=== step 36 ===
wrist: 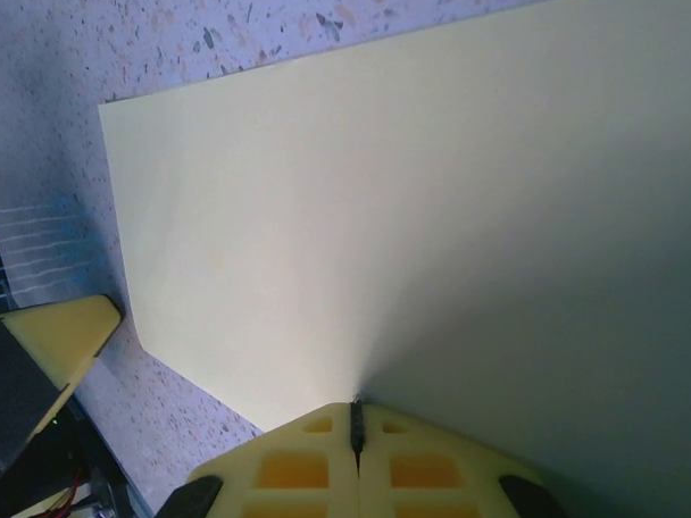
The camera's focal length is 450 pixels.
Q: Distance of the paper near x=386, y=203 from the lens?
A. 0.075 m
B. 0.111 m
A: A.
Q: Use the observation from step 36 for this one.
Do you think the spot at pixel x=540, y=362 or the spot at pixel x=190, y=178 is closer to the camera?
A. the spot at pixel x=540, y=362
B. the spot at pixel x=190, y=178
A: A.
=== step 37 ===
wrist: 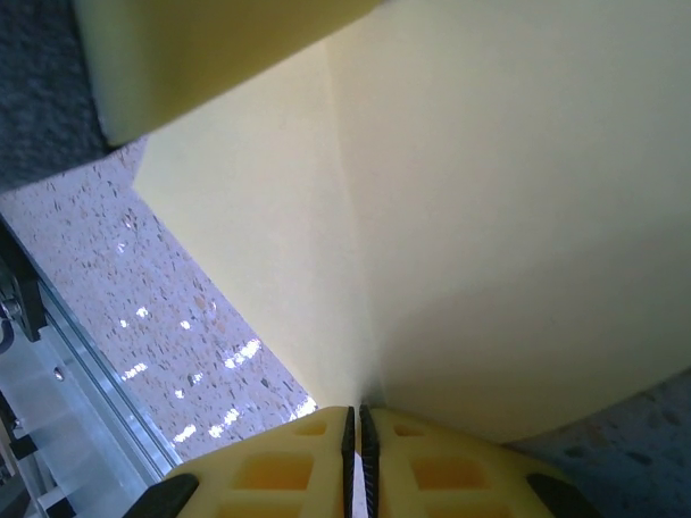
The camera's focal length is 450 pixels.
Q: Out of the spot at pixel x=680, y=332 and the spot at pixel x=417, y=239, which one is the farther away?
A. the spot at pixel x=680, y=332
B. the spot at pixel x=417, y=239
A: B.
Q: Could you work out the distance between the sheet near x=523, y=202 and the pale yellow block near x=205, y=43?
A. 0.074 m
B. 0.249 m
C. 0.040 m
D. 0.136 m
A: C.
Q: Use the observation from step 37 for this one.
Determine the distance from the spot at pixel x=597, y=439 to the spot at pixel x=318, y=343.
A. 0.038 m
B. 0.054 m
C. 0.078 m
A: B.
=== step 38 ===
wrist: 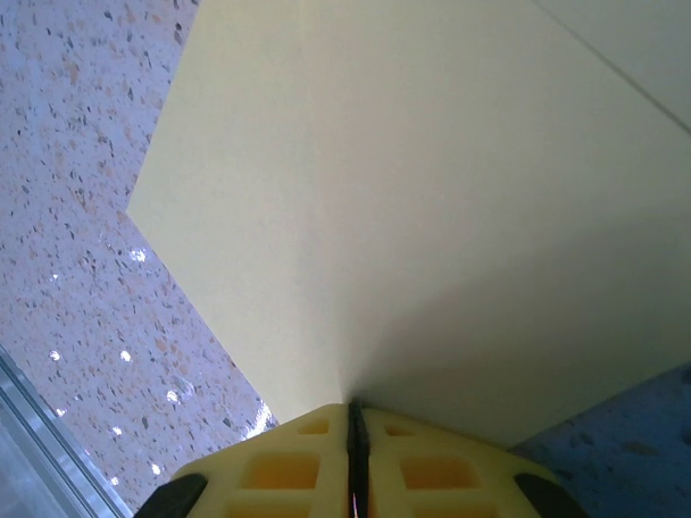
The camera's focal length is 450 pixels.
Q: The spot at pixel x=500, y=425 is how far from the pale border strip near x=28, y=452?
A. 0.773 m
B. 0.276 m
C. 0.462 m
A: B.
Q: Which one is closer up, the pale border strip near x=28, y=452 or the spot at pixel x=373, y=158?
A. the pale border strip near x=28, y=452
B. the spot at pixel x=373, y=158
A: B.
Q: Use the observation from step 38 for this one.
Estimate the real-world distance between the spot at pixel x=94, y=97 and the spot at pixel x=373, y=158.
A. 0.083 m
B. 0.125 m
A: A.
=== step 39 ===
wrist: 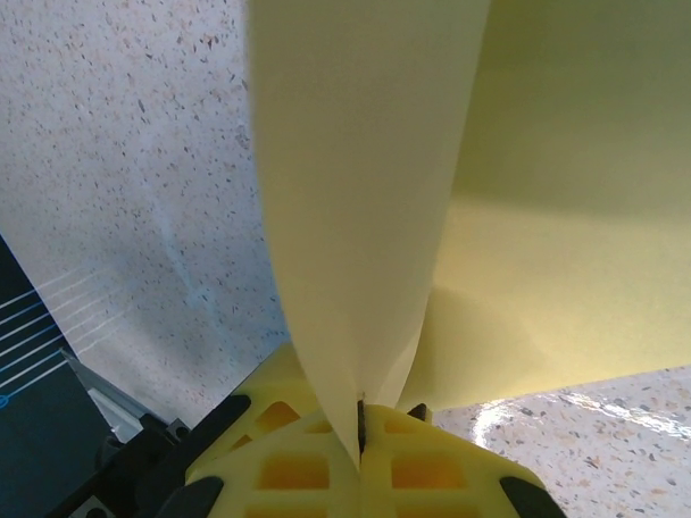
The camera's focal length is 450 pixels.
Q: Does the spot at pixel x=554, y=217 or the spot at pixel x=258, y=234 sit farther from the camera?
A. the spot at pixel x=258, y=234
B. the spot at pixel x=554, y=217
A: A.
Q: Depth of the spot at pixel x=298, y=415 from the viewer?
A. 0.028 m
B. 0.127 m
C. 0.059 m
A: B.
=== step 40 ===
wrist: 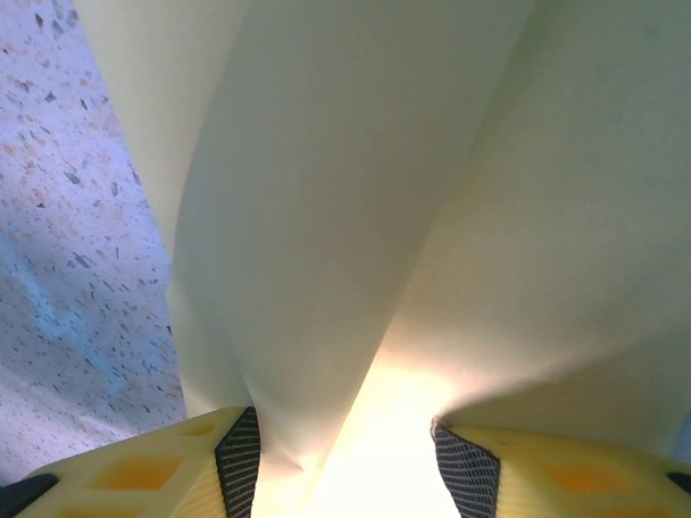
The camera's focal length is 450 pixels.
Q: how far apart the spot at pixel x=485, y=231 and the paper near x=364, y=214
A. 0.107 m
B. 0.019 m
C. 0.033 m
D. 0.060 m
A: B.
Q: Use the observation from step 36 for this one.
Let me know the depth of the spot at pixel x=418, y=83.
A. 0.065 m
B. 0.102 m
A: A.
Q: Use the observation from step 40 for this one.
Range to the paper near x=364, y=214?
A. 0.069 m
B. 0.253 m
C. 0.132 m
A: A.
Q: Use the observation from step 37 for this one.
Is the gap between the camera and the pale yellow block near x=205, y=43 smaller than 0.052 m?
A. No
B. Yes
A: B.
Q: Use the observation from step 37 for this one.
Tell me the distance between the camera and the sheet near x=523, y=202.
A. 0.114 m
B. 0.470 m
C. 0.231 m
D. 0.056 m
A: D.
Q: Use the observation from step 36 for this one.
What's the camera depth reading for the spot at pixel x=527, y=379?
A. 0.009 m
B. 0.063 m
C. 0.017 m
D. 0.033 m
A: B.
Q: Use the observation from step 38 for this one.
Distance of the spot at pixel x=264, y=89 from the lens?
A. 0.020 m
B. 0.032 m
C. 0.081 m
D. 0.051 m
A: C.
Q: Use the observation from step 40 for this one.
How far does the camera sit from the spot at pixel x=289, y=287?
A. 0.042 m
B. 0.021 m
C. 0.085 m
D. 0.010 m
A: C.
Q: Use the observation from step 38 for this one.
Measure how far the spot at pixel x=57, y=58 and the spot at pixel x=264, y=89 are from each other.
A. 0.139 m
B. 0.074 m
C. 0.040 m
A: B.
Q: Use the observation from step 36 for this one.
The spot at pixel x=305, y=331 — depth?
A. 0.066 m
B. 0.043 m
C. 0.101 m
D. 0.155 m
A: C.
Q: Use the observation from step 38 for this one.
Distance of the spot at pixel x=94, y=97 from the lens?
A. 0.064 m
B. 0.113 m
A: B.
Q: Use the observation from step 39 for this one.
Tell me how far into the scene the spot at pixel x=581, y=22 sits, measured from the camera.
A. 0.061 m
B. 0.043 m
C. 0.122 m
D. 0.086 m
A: D.
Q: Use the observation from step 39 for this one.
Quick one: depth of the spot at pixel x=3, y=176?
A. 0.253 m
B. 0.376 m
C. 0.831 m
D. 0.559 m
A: B.
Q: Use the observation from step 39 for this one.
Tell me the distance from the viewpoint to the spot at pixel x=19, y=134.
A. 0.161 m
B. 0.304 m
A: B.
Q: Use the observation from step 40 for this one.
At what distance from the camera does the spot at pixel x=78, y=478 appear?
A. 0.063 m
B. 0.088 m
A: A.
